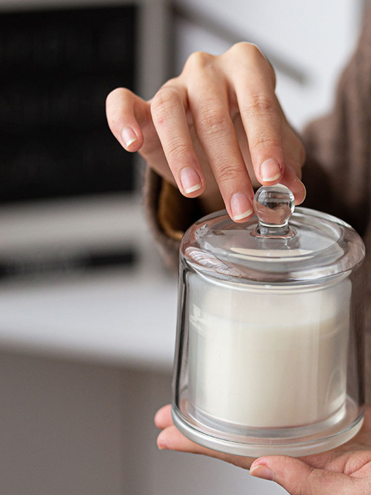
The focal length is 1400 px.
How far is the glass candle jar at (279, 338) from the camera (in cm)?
68.6
